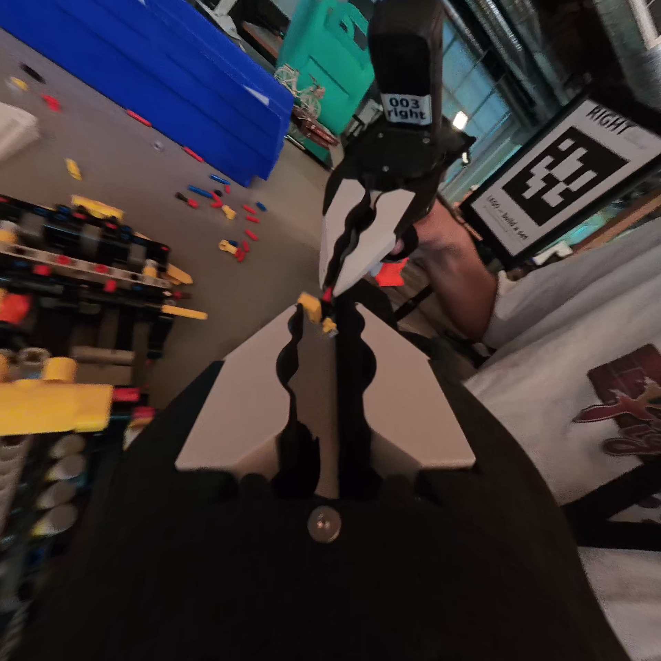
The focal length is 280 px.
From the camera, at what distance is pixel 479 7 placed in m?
4.211

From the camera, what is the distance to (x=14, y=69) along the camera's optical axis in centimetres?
25.5

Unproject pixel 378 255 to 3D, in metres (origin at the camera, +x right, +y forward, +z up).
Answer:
(0.036, 0.210, 0.056)

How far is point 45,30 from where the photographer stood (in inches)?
10.89

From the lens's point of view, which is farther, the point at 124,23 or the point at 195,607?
the point at 124,23

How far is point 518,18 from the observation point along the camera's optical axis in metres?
3.875

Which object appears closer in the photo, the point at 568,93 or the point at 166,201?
the point at 166,201

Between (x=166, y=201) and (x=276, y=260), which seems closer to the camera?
(x=166, y=201)

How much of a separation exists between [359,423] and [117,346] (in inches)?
6.84

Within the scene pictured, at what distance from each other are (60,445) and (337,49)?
4.361ft

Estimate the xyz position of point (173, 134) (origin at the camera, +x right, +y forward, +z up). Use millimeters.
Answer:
(-193, 342, 242)

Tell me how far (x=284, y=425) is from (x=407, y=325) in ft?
7.393

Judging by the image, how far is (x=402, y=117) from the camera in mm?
228

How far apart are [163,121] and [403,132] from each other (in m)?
0.291

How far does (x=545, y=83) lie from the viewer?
444.5 cm

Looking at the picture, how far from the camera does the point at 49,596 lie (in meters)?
0.093

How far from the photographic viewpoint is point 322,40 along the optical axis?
0.936 metres
